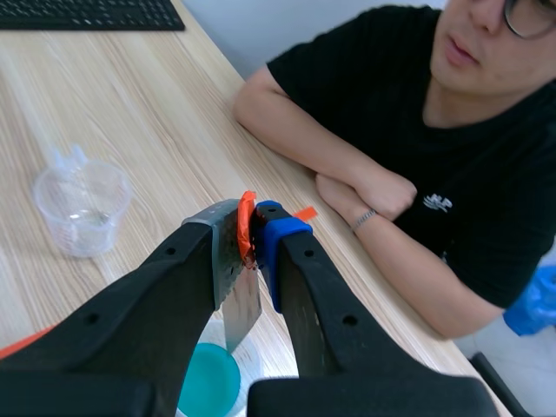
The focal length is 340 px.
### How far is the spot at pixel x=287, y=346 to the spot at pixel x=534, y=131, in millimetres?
431 millimetres

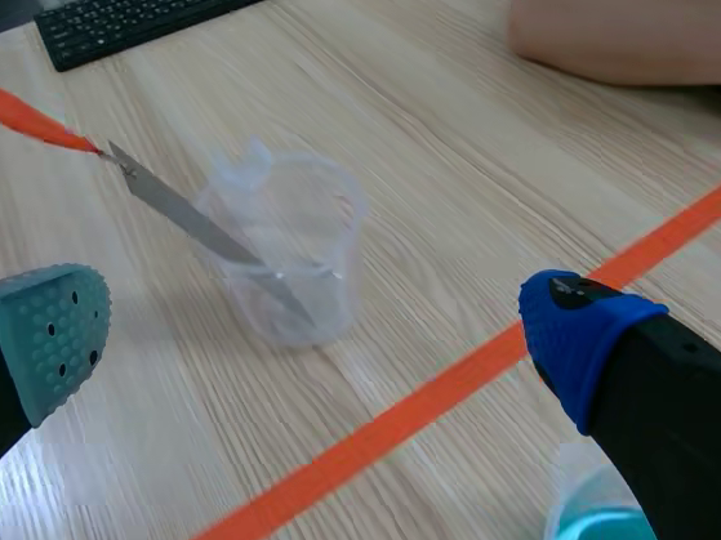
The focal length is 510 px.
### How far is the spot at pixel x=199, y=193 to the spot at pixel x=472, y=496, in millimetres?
299 millimetres

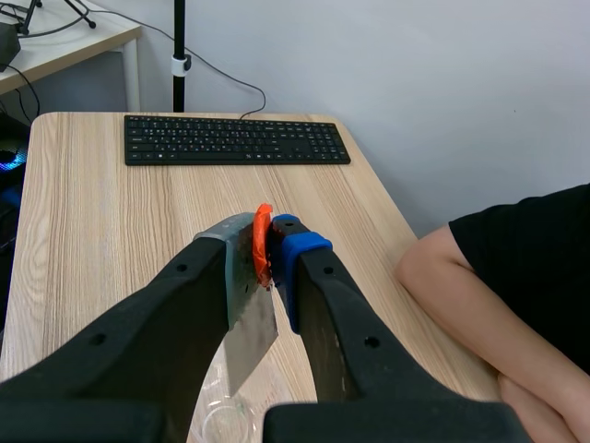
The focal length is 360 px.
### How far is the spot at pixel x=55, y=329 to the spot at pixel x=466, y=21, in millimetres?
758 millimetres

